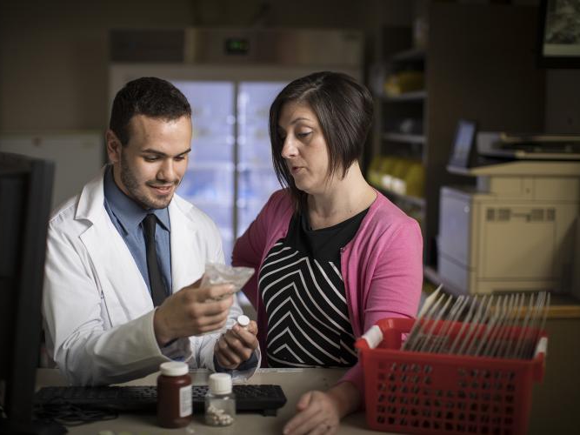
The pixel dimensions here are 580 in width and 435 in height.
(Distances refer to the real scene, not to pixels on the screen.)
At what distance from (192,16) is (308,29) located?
121cm

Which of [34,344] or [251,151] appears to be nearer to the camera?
[34,344]

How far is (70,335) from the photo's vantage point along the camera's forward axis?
170 cm

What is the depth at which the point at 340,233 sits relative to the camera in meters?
1.97

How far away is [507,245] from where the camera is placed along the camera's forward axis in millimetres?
3322

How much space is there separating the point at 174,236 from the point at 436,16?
2993 millimetres

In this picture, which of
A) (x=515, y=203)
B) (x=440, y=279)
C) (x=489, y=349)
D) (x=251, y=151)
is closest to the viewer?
(x=489, y=349)

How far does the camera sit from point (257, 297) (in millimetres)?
2137

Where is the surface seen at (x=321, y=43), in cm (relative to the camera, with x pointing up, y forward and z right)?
(143, 599, 26)

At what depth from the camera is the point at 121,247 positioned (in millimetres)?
1880

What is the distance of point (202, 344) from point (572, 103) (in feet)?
9.13

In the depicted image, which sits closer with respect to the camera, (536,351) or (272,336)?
(536,351)

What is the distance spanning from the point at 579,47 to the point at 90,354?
257cm

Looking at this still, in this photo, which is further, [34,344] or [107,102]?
[107,102]

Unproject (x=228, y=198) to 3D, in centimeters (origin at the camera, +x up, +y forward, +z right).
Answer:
(16, 628, -53)

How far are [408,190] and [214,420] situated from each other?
11.5ft

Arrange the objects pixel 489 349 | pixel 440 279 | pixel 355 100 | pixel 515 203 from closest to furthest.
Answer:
pixel 489 349 < pixel 355 100 < pixel 515 203 < pixel 440 279

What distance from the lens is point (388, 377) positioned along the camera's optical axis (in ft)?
4.75

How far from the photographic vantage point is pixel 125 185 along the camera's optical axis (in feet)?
6.24

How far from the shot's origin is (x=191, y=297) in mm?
1463

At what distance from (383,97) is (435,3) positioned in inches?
57.0

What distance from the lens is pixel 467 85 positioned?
14.8ft

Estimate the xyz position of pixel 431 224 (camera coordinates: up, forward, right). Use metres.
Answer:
(-0.04, 4.63, 0.90)
